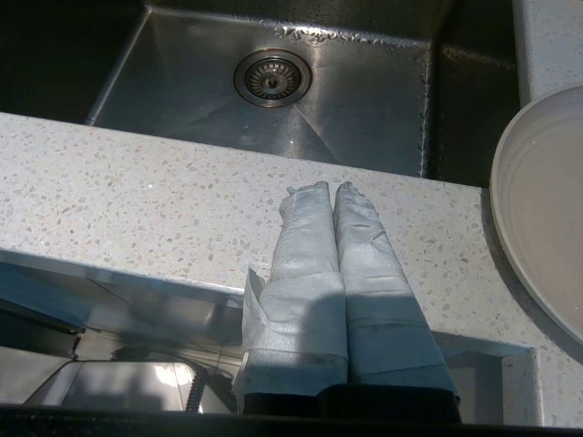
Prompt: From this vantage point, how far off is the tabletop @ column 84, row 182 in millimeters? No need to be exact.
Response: 264

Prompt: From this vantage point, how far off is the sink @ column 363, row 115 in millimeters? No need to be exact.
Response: 556

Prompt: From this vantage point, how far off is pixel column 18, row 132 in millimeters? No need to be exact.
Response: 283

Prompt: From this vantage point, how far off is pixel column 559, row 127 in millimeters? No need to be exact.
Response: 254

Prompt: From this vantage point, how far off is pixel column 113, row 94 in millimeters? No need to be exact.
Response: 592

